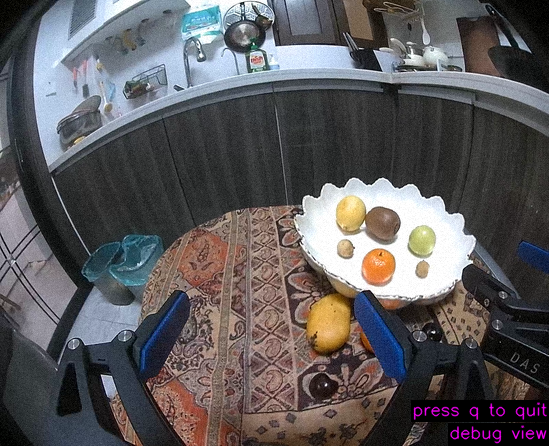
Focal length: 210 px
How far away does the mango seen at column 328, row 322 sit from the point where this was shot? around 197 millimetres
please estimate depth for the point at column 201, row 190 around 774 millimetres
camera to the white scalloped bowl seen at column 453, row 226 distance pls around 251 millimetres
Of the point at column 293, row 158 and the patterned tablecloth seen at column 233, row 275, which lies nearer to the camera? the patterned tablecloth seen at column 233, row 275
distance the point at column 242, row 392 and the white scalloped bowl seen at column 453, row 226 around 379 millimetres
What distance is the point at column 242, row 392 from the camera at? around 170 millimetres
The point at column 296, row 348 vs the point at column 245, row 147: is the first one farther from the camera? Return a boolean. false
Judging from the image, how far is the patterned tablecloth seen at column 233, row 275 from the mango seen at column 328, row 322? around 168 millimetres
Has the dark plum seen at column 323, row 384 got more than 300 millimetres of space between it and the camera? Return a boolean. false
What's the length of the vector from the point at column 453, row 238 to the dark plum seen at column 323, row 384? around 288 millimetres
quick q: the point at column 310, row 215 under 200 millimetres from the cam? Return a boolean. false
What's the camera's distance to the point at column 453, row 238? around 244 millimetres
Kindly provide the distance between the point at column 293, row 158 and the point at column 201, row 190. around 366 millimetres
